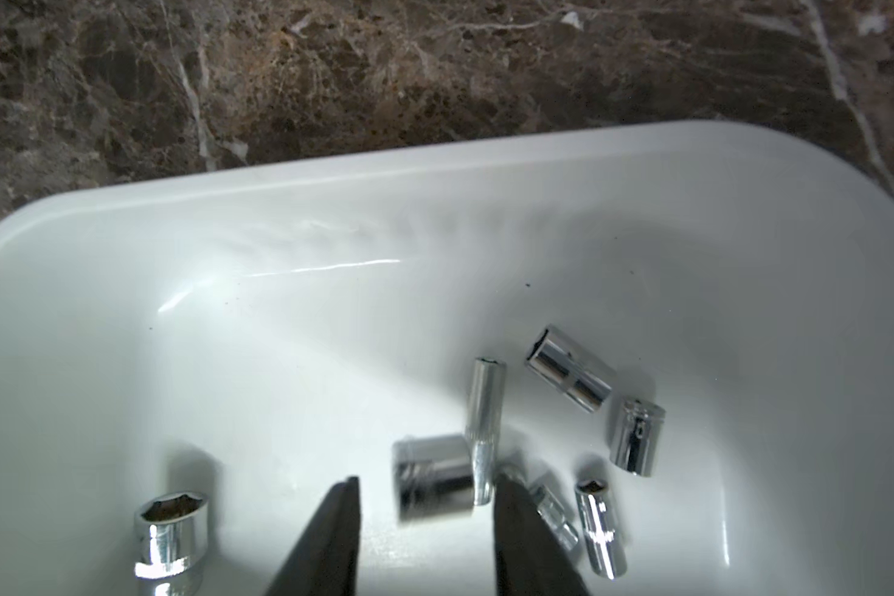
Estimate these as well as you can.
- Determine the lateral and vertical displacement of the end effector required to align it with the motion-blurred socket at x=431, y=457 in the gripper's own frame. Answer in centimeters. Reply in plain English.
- To line the gripper up with the motion-blurred socket at x=431, y=457 in its own frame, it should move 0.3 cm right and 3.9 cm down.
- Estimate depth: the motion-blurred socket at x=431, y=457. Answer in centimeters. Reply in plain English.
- The estimated depth of the motion-blurred socket at x=431, y=457 from the camera is 15.0 cm.
